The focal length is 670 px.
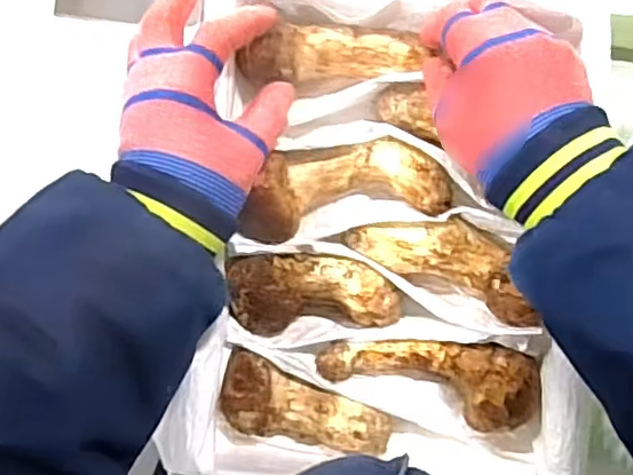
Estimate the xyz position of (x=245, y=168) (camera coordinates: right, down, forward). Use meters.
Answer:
(-0.035, -0.035, 0.343)

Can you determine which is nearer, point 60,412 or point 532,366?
point 60,412

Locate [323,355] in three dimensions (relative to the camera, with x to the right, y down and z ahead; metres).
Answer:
(0.005, 0.069, 0.406)

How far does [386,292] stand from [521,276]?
9.4 cm

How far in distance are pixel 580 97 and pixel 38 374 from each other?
26.9 centimetres

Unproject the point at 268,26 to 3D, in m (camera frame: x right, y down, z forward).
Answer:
(-0.026, -0.115, 0.364)

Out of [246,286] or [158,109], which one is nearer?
[158,109]

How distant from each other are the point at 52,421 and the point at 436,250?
207 mm

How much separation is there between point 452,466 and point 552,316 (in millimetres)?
129

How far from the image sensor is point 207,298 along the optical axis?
0.327 metres

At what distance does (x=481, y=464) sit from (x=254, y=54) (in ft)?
0.878

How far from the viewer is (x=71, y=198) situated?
12.39 inches

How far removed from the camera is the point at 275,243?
1.287 ft

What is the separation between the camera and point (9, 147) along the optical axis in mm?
470

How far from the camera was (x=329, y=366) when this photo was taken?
1.302 feet

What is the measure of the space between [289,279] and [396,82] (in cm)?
13.1

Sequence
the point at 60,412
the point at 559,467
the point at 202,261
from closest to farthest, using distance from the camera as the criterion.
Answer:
1. the point at 60,412
2. the point at 202,261
3. the point at 559,467

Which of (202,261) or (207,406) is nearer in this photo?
(202,261)

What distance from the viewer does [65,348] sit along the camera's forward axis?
287 millimetres

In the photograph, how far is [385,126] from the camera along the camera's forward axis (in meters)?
0.382

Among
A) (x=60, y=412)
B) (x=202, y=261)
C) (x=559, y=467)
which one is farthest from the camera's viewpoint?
(x=559, y=467)

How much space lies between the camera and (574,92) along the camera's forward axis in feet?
1.029

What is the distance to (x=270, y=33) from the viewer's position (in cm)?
36.9
